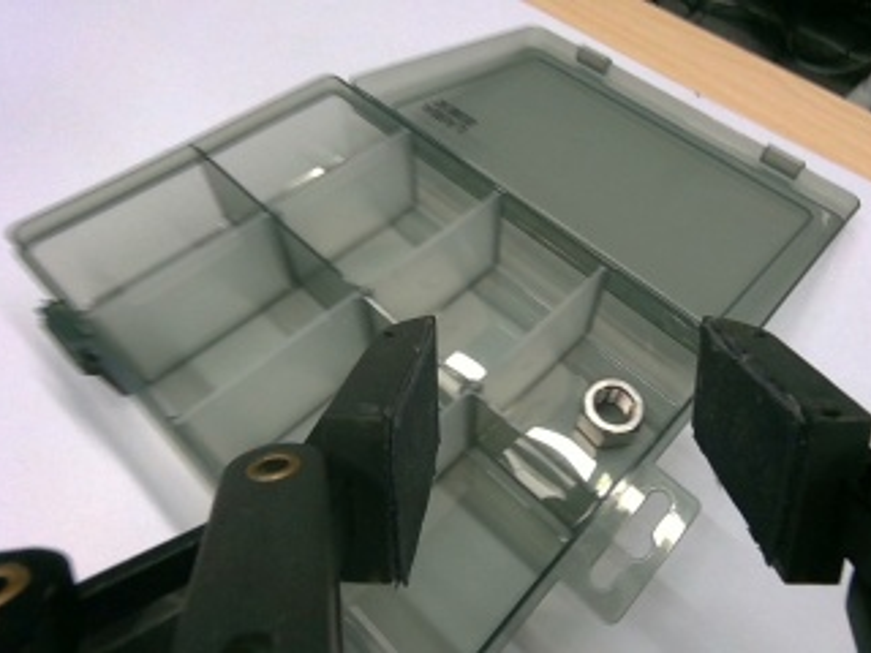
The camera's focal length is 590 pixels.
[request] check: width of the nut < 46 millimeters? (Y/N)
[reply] Y
